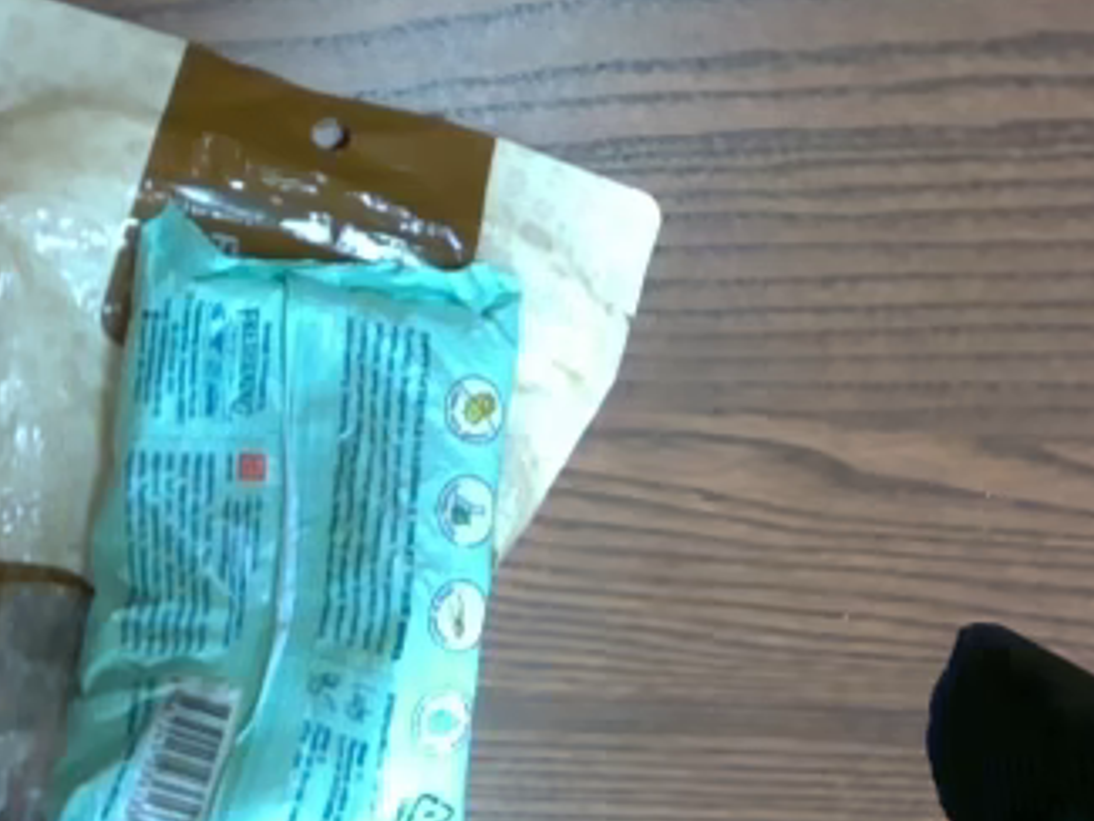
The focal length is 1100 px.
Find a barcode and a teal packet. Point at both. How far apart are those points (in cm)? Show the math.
Barcode: at (183, 745), depth ≈ 19.7 cm
Teal packet: at (260, 772), depth ≈ 19.7 cm
Offset across the image ≈ 1.5 cm
Depth offset = 19.7 - 19.7 = 0.0 cm
Total distance = √(offset across the image² + depth offset²) = √(1.5² + 0.0²) = 1.5 cm
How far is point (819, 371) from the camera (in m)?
0.264
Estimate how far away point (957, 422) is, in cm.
27.3
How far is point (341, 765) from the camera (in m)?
0.196
